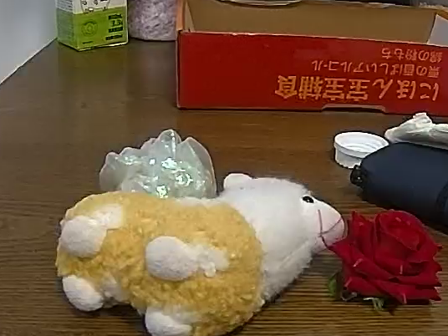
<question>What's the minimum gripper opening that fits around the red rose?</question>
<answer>About 4.7 cm.</answer>
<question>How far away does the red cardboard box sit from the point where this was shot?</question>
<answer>About 51.9 cm.</answer>
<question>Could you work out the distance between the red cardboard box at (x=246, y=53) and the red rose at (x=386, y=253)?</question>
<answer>About 27.7 cm.</answer>
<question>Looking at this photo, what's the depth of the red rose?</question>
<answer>About 30.2 cm.</answer>
